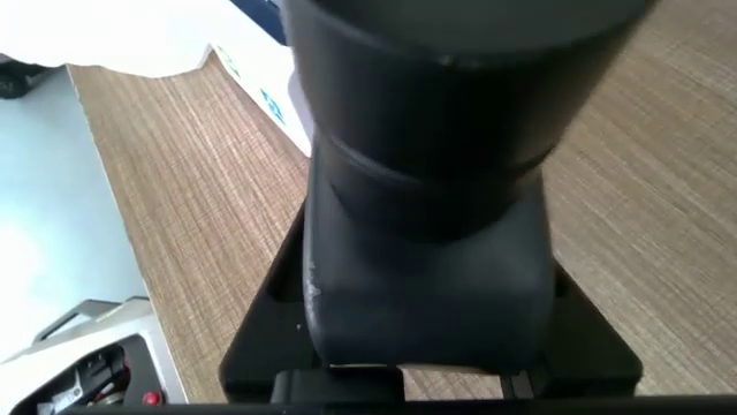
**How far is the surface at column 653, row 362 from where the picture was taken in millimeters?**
About 128 millimeters

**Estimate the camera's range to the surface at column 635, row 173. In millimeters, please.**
About 156 millimeters

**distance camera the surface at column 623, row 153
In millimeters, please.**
About 160 millimeters

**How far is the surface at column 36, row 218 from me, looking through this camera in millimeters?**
About 1187 millimeters

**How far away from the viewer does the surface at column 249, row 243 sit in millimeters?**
About 176 millimeters

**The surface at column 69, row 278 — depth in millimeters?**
About 1078 millimeters

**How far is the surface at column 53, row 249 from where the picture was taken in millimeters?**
About 1129 millimeters

